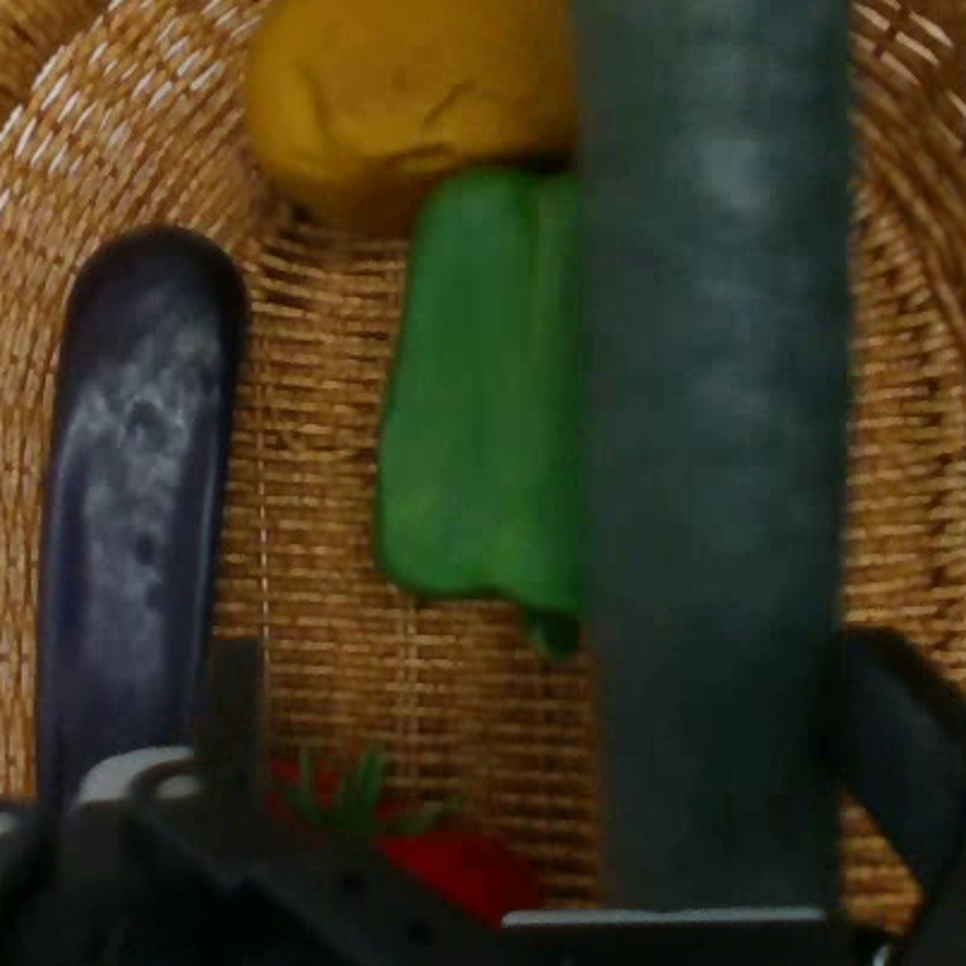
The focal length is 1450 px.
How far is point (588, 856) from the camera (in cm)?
29.1
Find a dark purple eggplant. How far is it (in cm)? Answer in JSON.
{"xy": [135, 480], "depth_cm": 28.5}
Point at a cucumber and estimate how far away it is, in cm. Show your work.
Location: (710, 430)
Edge pixels: (586, 432), (847, 427)
Span in the image = sqrt((847 - 586)**2 + (432 - 427)**2) = 261 px
Actual span ~ 3.1 cm
Depth = focal length * actual span / span in the image = 1450 * 3.1 / 261 = 17.2 cm
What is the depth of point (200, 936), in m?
0.133
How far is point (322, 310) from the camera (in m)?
0.313
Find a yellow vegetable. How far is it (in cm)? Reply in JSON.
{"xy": [406, 73], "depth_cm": 25.0}
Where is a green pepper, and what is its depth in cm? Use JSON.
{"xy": [483, 408], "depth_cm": 23.9}
